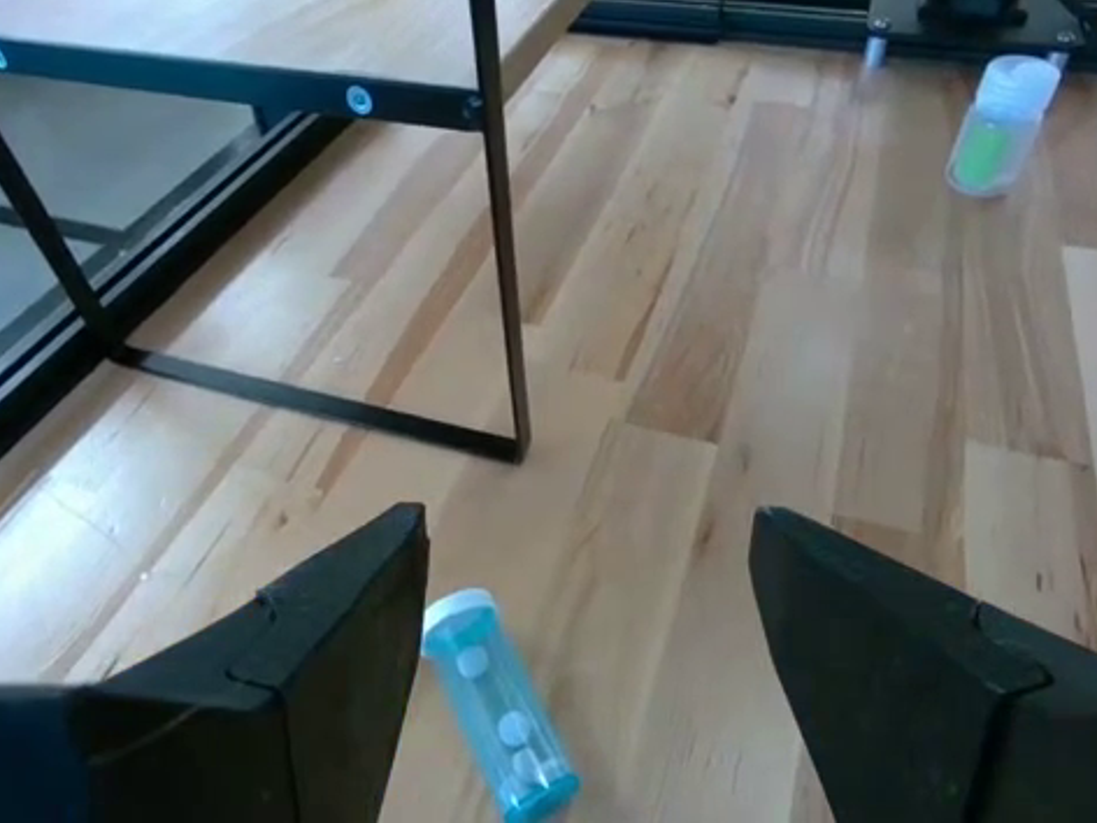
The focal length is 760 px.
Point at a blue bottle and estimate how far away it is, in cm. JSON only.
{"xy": [491, 707], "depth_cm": 21.0}
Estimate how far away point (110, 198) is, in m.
2.040
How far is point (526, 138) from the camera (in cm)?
45.0
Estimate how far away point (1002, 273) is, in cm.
34.3
